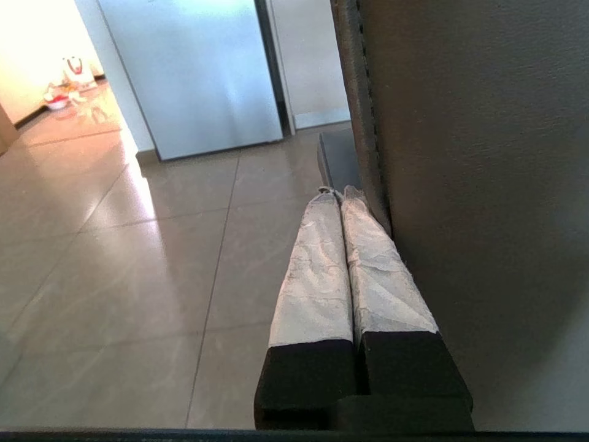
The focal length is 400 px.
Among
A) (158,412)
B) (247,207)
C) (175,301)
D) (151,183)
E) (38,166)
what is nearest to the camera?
(158,412)

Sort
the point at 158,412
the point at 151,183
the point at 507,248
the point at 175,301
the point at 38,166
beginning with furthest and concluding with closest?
the point at 38,166 > the point at 151,183 > the point at 175,301 > the point at 158,412 > the point at 507,248

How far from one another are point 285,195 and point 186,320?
0.66m

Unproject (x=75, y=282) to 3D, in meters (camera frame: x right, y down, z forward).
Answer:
(-0.724, 0.205, 1.341)

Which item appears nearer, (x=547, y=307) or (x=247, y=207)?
(x=547, y=307)

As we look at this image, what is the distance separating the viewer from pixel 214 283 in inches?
48.20

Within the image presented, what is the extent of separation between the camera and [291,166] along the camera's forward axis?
1787 mm

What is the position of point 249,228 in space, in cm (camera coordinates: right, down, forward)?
(-15.8, 2.8, 143.5)

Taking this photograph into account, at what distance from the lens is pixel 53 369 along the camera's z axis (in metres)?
1.05

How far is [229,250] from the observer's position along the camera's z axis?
4.427 ft

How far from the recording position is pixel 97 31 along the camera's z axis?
1724 millimetres

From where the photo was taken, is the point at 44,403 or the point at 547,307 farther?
the point at 44,403

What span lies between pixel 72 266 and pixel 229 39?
3.639 feet

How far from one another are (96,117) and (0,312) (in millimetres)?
2064

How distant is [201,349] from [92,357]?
0.30 metres

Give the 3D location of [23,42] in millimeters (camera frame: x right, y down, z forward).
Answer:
(-2231, -1474, 3362)

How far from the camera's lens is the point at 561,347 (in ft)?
0.59

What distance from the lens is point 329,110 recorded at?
6.683 feet

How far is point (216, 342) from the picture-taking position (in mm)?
1028

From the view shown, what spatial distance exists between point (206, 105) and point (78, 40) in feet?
8.95

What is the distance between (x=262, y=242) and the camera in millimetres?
1358

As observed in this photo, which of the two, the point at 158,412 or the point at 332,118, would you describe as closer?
the point at 158,412

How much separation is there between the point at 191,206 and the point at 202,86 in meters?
0.59
